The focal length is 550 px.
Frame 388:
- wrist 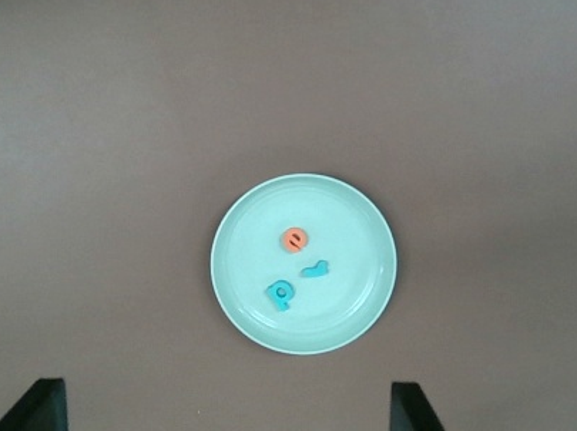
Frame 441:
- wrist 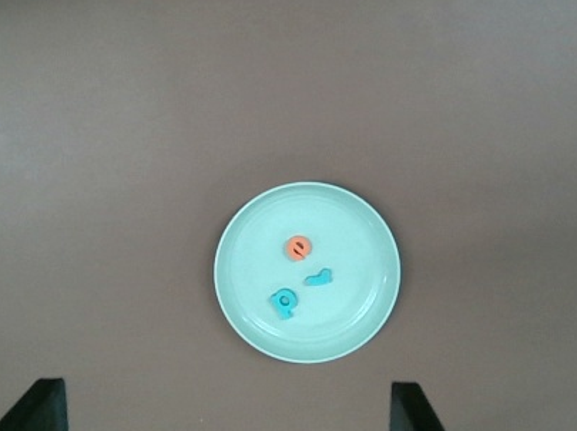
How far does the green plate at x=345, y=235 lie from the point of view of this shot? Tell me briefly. Somewhere near 605 millimeters.
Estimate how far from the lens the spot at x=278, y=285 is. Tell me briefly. Roughly 613 millimeters from the viewpoint.
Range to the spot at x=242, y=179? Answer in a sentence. The spot at x=242, y=179 sits about 601 millimeters away.
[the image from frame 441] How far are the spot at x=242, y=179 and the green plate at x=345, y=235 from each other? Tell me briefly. Somewhere around 127 millimeters.
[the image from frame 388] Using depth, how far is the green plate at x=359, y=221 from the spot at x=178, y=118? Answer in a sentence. My estimate is 225 millimeters.
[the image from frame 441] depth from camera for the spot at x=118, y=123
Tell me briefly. 590 millimeters, roughly.
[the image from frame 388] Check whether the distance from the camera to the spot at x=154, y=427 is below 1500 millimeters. Yep
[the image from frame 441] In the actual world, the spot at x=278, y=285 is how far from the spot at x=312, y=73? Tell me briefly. Close to 234 millimeters.
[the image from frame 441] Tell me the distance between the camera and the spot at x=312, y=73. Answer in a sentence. The depth is 586 millimeters.
